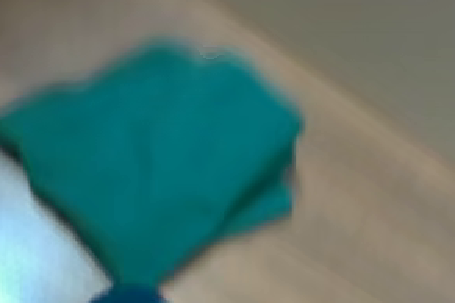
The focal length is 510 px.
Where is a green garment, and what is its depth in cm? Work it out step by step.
Pixel: (152, 146)
Edge pixels: (56, 209), (274, 90)
Size in the image = sqrt((274 - 56)**2 + (209 - 90)**2) = 248 px
Real size ~ 23.7 cm
Distance = focal length * real size / size in the image = 510 * 23.7 / 248 = 48.7 cm
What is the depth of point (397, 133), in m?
0.664
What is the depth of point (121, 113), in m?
0.498
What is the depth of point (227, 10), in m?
0.667
